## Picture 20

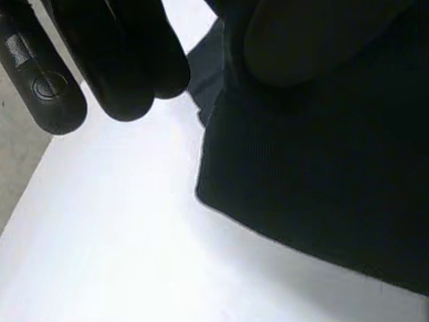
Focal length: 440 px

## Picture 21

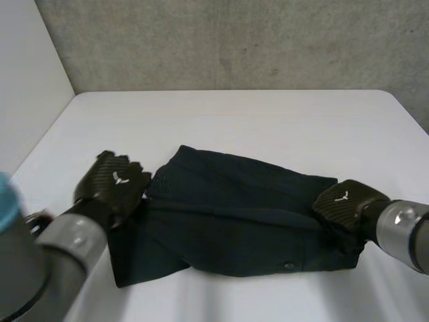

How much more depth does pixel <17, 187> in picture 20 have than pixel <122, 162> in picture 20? 7.8 inches
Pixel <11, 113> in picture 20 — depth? 27.0 inches
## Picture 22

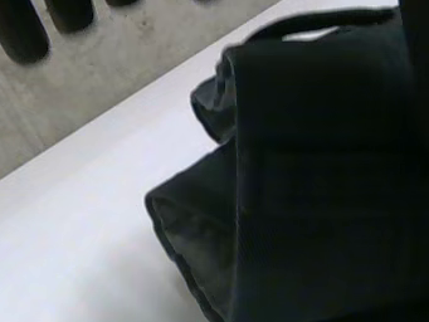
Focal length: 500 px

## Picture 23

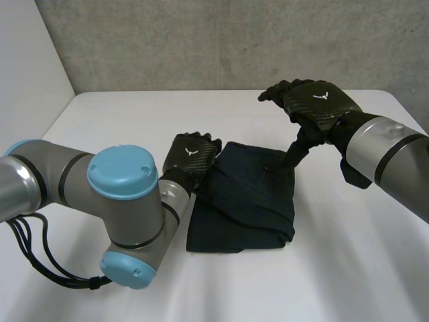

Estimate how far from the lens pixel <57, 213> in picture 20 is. 23.3 inches
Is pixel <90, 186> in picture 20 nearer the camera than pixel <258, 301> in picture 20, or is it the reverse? Pixel <258, 301> in picture 20
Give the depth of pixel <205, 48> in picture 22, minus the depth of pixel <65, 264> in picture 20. 9.2 inches
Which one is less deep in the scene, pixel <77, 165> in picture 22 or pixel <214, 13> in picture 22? Pixel <77, 165> in picture 22
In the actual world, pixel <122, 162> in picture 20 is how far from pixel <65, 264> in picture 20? 5.4 inches
